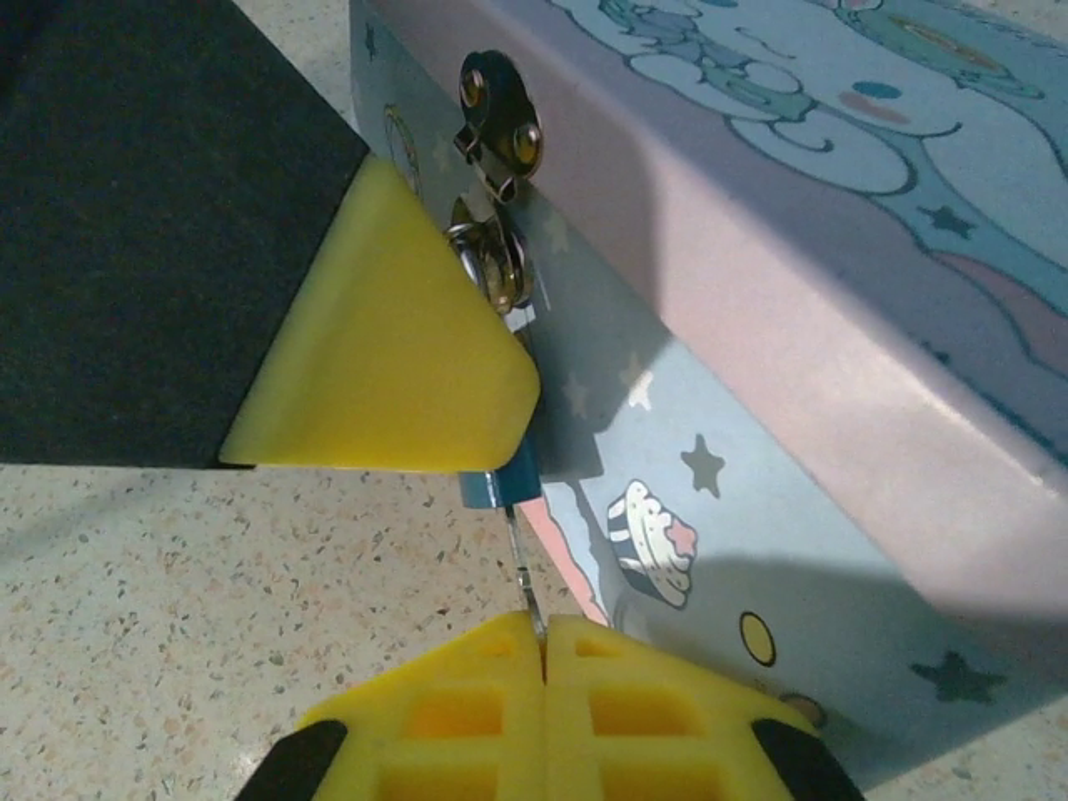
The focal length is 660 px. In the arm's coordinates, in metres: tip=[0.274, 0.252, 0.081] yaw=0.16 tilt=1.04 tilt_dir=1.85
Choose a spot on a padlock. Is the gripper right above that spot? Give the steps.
Padlock: at (496, 486)
Spot straight below the gripper: (610, 716)
Error right in the image ≈ -0.005 m
Error up in the image ≈ 0.020 m
Image right, in the arm's axes = (cos(yaw), sin(yaw)) = (cos(0.16), sin(0.16)) = (0.987, 0.159)
Image up, in the arm's axes = (-sin(yaw), cos(yaw)) = (-0.159, 0.987)
Move = error right × image right + error up × image up = -0.005 × (0.987, 0.159) + 0.020 × (-0.159, 0.987) = (-0.008, 0.019) m
Target = tip + move = (0.274, 0.252) + (-0.008, 0.019) = (0.266, 0.271) m
Length of the move = √((-0.008)² + 0.019²) = 0.021 m
Lined up (within 0.02 m)? 0.021 ≥ 0.02, so no
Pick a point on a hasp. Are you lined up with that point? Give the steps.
Hasp: at (498, 125)
Spot straight below the gripper: (610, 716)
Error right in the image ≈ 0.005 m (measured in the arm's xy plane; from this camera angle, the point appears left of the landing spot)
Error up in the image ≈ 0.051 m
Image right, in the arm's axes = (cos(yaw), sin(yaw)) = (cos(0.16), sin(0.16)) = (0.987, 0.159)
Image up, in the arm's axes = (-sin(yaw), cos(yaw)) = (-0.159, 0.987)
Move = error right × image right + error up × image up = 0.005 × (0.987, 0.159) + 0.051 × (-0.159, 0.987) = (-0.003, 0.051) m
Target = tip + move = (0.274, 0.252) + (-0.003, 0.051) = (0.271, 0.303) m
Length of the move = √((-0.003)² + 0.051²) = 0.051 m
Lined up (within 0.02 m)? 0.051 ≥ 0.02, so no
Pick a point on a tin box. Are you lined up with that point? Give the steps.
Tin box: at (801, 334)
Spot straight below the gripper: (610, 716)
Error right in the image ≈ 0.032 m
Error up in the image ≈ 0.013 m
Image right, in the arm's axes = (cos(yaw), sin(yaw)) = (cos(0.16), sin(0.16)) = (0.987, 0.159)
Image up, in the arm's axes = (-sin(yaw), cos(yaw)) = (-0.159, 0.987)
Move = error right × image right + error up × image up = 0.032 × (0.987, 0.159) + 0.013 × (-0.159, 0.987) = (0.030, 0.018) m
Target = tip + move = (0.274, 0.252) + (0.030, 0.018) = (0.304, 0.270) m
Length of the move = √(0.030² + 0.018²) = 0.035 m
Lined up (within 0.02 m)? 0.035 ≥ 0.02, so no
